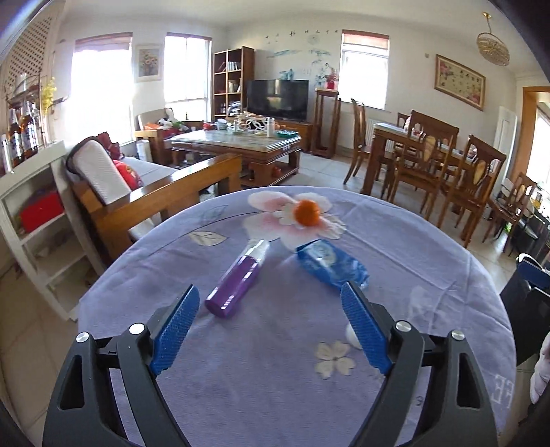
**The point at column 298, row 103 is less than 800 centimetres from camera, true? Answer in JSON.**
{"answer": true}

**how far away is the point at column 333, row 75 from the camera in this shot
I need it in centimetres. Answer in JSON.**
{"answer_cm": 251.8}

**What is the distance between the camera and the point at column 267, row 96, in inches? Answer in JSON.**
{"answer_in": 128.4}

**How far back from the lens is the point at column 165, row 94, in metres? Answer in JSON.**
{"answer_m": 2.797}

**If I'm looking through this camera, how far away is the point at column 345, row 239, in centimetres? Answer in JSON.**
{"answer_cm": 29.3}

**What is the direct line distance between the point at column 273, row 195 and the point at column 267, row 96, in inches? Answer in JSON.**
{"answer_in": 145.8}

